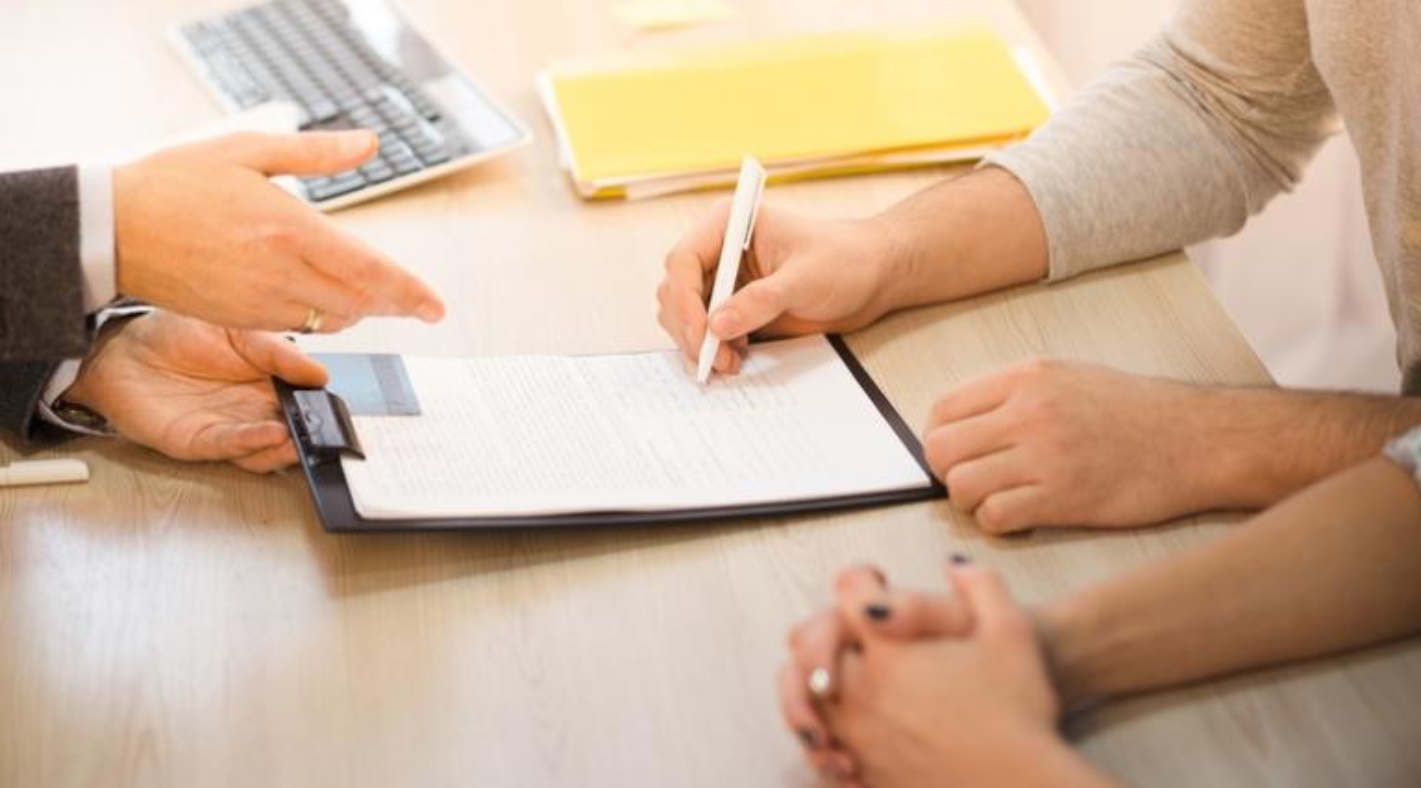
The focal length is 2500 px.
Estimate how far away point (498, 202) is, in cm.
147.1
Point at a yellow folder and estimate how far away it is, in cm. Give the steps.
Pixel: (789, 110)
Edges: (556, 124), (1033, 87)
Apparent size = sqrt((1033 - 556)^2 + (124 - 87)^2) = 478 px
Physical size: about 29.3 cm
Distance = focal length * physical size / apparent size = 2500 * 29.3 / 478 = 153.2 cm
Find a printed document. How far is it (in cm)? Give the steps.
Pixel: (626, 437)
Edges: (343, 465), (887, 426)
Apparent size = sqrt((887 - 343)^2 + (465 - 426)^2) = 545 px
Physical size: about 26.8 cm
Distance = focal length * physical size / apparent size = 2500 * 26.8 / 545 = 122.9 cm
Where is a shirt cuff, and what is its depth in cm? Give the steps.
Pixel: (97, 237)
Edges: (95, 167), (98, 309)
Apparent size = sqrt((98 - 95)^2 + (309 - 167)^2) = 142 px
Physical size: about 6.8 cm
Distance = focal length * physical size / apparent size = 2500 * 6.8 / 142 = 119.7 cm
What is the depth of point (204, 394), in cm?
125.2
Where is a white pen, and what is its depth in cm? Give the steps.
Pixel: (733, 252)
Edges: (700, 381), (753, 158)
Apparent size = sqrt((753 - 700)^2 + (381 - 158)^2) = 229 px
Physical size: about 12.0 cm
Distance = focal length * physical size / apparent size = 2500 * 12.0 / 229 = 131.0 cm
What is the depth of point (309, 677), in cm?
111.0
